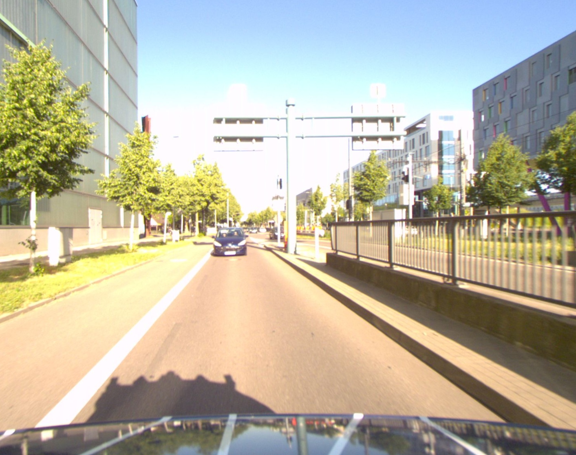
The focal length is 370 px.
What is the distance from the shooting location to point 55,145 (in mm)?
9486

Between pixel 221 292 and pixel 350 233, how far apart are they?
3886mm

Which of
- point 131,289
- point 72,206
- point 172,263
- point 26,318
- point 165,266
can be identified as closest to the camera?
point 26,318

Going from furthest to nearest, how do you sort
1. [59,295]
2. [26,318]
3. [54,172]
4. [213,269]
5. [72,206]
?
1. [72,206]
2. [213,269]
3. [54,172]
4. [59,295]
5. [26,318]

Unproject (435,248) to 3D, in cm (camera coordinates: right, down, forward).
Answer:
(225, 33, 629)

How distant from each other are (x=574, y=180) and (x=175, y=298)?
47797 millimetres

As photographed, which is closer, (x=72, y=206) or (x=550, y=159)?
(x=72, y=206)

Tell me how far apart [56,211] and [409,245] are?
20881mm

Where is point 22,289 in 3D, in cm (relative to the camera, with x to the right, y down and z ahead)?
(-661, 154, 829)

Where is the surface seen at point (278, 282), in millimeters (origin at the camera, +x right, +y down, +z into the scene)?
(-375, 1561, 10657)

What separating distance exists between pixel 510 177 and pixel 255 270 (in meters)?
25.0

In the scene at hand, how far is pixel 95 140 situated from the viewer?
9738mm

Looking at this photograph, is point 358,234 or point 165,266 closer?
point 358,234

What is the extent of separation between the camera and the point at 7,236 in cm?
1559

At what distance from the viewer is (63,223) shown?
21307 millimetres

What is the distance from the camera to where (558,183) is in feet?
154

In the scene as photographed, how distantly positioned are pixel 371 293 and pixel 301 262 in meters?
6.39

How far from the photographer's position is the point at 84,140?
10176 mm

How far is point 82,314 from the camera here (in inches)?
266

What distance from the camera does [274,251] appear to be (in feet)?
66.9

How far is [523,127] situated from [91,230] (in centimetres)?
6839

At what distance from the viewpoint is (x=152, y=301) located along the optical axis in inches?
317
